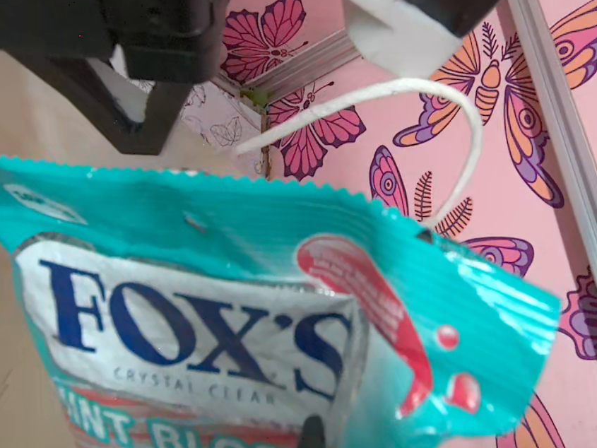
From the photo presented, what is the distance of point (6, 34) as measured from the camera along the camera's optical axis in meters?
0.10

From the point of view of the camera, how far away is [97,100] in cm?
16.0

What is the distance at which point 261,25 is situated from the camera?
2.148 ft

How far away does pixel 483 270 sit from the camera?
0.07 m

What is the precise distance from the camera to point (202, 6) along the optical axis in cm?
9.3

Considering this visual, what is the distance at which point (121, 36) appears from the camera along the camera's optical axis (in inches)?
3.88

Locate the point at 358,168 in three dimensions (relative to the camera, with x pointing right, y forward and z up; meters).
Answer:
(0.082, 0.633, 0.072)

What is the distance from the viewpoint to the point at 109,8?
0.09 metres

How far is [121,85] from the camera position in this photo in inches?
6.78

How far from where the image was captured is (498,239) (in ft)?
1.64
